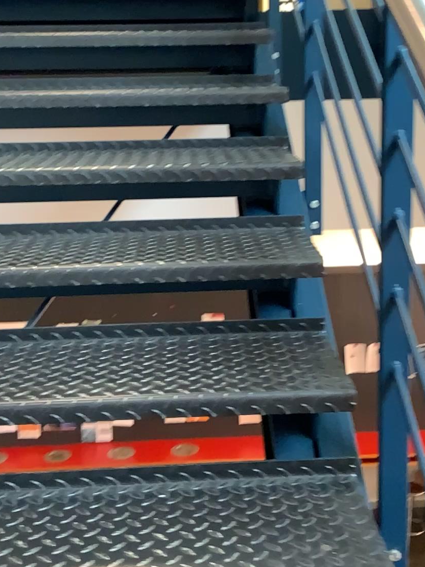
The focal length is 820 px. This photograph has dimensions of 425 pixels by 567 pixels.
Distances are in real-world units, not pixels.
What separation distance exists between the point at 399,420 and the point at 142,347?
20.3 inches

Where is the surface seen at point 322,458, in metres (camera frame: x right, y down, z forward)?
(0.20, 0.32, 1.56)

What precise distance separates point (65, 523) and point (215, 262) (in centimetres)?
62

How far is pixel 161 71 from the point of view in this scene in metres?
2.46

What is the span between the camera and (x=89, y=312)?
1.77 m

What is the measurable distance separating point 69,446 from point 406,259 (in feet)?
2.28

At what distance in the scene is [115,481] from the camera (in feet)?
4.84

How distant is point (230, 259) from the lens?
5.69ft

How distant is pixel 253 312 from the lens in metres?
1.81

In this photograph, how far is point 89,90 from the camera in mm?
2240

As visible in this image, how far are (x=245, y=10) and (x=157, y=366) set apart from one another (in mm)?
1513

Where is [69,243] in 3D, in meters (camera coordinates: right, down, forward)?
(-0.31, -0.09, 1.77)

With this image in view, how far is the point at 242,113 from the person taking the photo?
2.27 meters

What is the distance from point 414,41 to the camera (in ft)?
2.57

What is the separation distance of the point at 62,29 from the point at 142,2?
0.29 metres

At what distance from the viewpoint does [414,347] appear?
4.66 ft

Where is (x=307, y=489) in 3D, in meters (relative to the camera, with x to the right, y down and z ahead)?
(0.16, 0.35, 1.45)
